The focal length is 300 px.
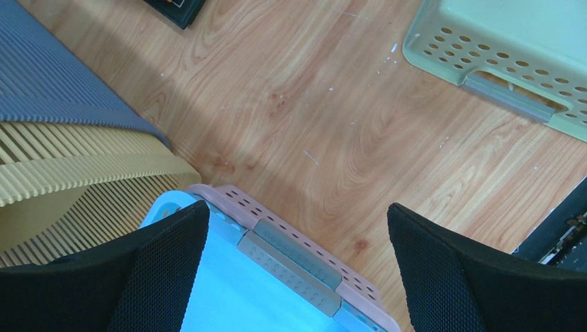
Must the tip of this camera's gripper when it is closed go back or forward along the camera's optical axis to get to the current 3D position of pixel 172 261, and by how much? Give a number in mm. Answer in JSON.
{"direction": "back", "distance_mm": 44}

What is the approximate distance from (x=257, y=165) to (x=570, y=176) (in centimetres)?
29.6

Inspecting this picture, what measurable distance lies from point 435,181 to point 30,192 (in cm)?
29.9

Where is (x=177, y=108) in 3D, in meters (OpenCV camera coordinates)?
(-0.132, -0.066, 0.324)

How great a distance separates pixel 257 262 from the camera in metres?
0.200

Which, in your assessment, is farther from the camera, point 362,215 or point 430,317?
point 362,215

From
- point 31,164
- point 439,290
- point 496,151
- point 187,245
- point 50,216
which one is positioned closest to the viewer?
point 439,290

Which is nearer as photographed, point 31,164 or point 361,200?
point 31,164

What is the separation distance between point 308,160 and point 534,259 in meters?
0.242

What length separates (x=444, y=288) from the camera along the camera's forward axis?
9.1 cm

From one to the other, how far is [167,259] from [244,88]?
0.238m

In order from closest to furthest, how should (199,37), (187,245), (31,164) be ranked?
(187,245), (31,164), (199,37)

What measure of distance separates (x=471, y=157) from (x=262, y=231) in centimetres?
20.8

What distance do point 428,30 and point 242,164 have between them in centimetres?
21.1

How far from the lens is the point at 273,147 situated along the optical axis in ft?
1.024

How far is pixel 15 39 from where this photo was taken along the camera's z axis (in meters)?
0.222

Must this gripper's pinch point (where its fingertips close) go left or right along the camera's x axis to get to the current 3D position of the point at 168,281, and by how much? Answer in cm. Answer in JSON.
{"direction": "left", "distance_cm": 4.5}

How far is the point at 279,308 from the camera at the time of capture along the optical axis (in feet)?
0.955

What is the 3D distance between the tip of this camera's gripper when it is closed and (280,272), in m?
0.071

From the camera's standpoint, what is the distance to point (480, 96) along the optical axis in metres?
0.272

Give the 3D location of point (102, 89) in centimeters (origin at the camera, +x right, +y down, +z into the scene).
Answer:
(-17.2, -7.0, 25.9)

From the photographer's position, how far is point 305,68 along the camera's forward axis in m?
0.299

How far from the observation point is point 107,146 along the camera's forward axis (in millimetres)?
196

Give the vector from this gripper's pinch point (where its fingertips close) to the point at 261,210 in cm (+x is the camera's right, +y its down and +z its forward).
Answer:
(-3.7, 2.3, 15.1)

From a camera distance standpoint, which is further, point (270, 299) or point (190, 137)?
point (190, 137)

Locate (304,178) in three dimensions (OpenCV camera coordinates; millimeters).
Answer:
(6, 9, 310)

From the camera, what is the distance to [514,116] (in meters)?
0.274
